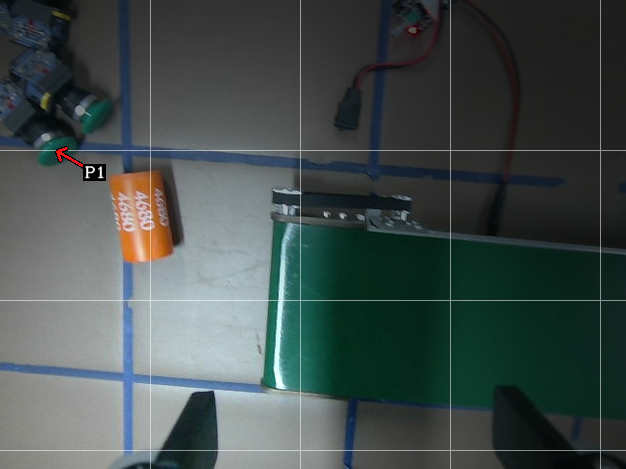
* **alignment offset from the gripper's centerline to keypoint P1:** 10.0 inches to the left and 4.2 inches up
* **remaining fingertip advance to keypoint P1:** 10.7 inches
